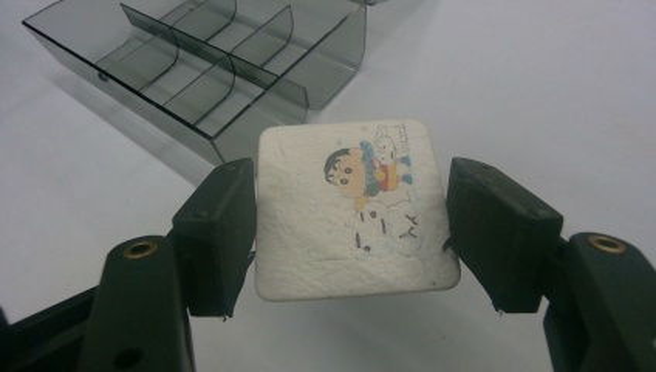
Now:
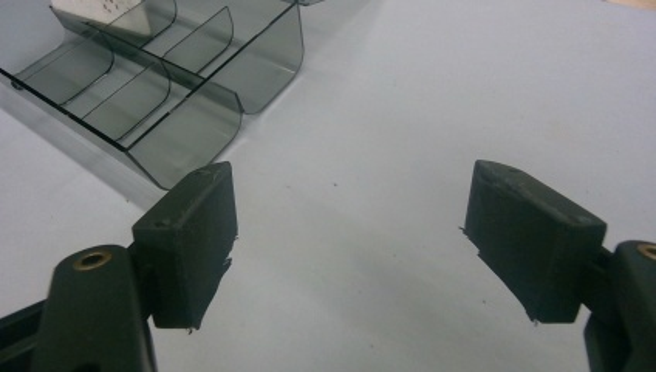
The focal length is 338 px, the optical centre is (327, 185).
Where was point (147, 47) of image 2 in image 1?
[212, 43]
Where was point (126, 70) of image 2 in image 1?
[189, 64]
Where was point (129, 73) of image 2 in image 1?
[193, 67]
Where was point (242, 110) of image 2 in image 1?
[307, 106]
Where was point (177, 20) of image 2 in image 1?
[235, 19]
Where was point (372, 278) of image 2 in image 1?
hidden
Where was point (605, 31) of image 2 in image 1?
out of view
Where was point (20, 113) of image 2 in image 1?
[94, 104]
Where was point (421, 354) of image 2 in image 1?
[490, 349]
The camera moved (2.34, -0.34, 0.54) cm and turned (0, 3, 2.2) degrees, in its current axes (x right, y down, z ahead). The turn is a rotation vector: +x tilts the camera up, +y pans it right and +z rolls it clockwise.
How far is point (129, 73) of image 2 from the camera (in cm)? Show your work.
Same point in image 1: (193, 67)
Lens distortion: small
Corrected for the turn = (193, 67) rotated by (0, -3, -2.2) degrees = (167, 70)
Disparity in x = 167 - 129 = 38 px
Pixels from centre = 167 - 327 = -160 px
Depth = (focal length · move right - pixels from centre · move ahead) / disparity = (338 · 2.34 - (-160) · 0.54) / 38 = (790.92 - (-86.4)) / 38 = 877.32 / 38 = 23.1 cm
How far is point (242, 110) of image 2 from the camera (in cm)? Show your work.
Same point in image 1: (307, 106)
Lens distortion: small
Corrected for the turn = (307, 106) rotated by (0, -3, -2.2) degrees = (286, 107)
Disparity in x = 286 - 242 = 44 px
Pixels from centre = 286 - 327 = -41 px
Depth = (focal length · move right - pixels from centre · move ahead) / disparity = (338 · 2.34 - (-41) · 0.54) / 44 = (790.92 - (-22.14)) / 44 = 813.06 / 44 = 18.5 cm
